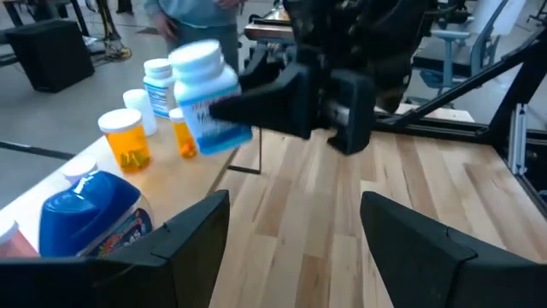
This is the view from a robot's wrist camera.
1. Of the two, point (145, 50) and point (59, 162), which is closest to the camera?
Point (59, 162).
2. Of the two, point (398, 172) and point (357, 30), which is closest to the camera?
Point (357, 30).
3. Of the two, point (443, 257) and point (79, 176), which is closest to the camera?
Point (443, 257).
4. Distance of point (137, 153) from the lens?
I'd estimate 33 cm.
